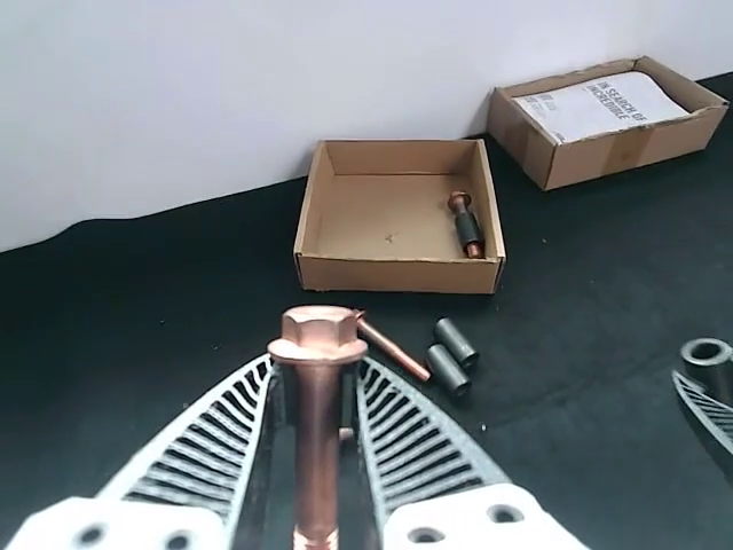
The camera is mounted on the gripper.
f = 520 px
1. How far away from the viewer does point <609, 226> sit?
The depth of point <609, 226> is 46.3cm.
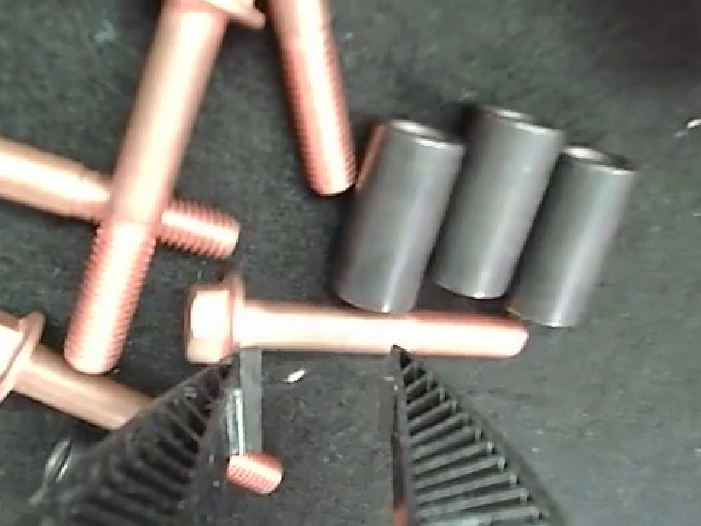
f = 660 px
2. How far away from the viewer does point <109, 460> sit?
The depth of point <109, 460> is 9.4cm.
